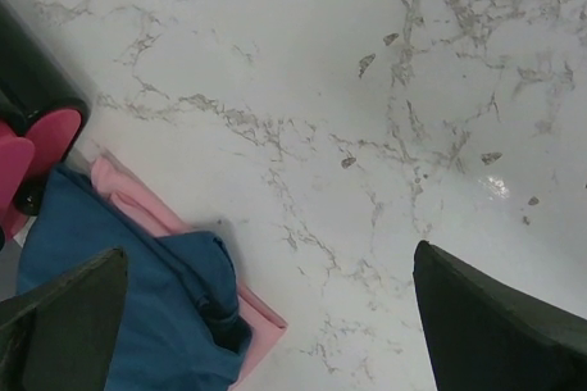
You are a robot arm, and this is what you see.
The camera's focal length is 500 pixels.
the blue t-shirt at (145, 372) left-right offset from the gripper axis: 10 cm to the left
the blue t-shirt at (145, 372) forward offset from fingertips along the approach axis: 7 cm
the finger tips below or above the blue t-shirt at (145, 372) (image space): above
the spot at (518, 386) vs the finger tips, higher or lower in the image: lower
